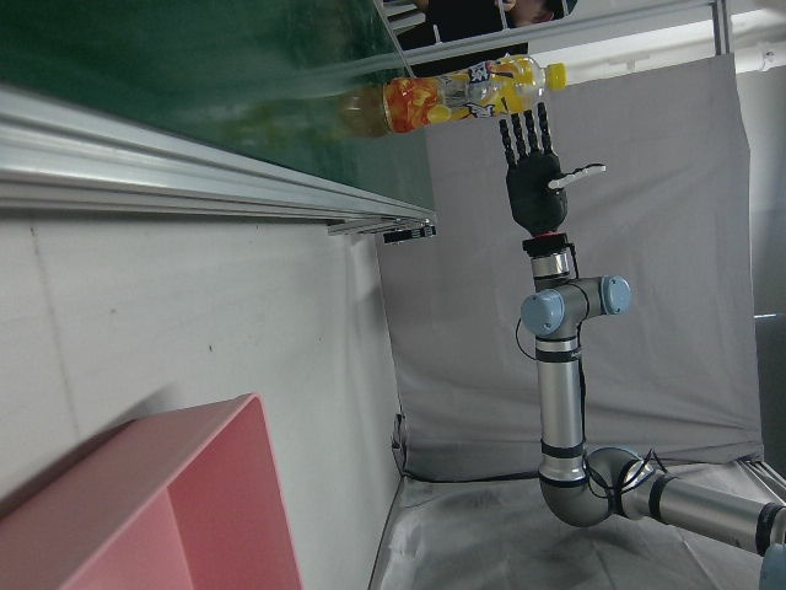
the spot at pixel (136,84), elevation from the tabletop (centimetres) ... 0
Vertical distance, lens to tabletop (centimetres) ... 11
